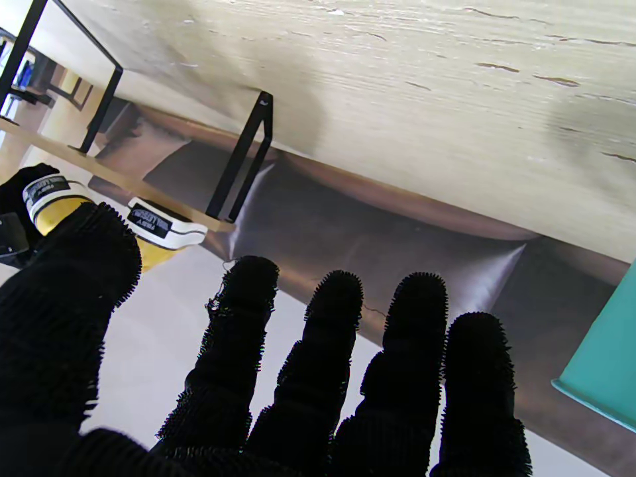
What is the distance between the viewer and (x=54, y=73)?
3.112 feet

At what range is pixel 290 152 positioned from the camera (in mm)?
636

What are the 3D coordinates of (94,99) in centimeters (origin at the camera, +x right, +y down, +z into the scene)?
(-58.7, -36.7, 89.8)

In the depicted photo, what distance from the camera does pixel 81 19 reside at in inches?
17.89

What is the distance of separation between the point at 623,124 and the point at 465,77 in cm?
8.7

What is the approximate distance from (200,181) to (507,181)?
0.536 m

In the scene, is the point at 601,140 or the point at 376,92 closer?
the point at 601,140

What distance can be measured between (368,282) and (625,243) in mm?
277

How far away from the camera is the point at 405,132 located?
1.176 ft

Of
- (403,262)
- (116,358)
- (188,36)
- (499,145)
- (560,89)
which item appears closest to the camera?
(560,89)

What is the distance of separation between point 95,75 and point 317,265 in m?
0.684

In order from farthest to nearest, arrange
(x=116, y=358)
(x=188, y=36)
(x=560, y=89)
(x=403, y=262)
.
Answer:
1. (x=116, y=358)
2. (x=403, y=262)
3. (x=188, y=36)
4. (x=560, y=89)

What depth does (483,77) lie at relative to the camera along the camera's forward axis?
233 millimetres

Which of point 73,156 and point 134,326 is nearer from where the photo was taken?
point 73,156

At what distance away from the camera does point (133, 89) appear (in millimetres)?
718

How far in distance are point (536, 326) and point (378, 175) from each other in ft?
0.875

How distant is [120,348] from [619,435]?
2.405ft

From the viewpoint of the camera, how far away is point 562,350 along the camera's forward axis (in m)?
0.436

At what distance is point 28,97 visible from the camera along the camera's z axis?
89.7cm

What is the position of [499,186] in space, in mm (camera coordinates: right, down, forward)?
(175, -50, 380)

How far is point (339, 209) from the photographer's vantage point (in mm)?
582

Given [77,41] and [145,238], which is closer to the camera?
[145,238]

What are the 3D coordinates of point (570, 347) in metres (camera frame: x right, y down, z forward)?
(0.278, 0.122, 0.434)
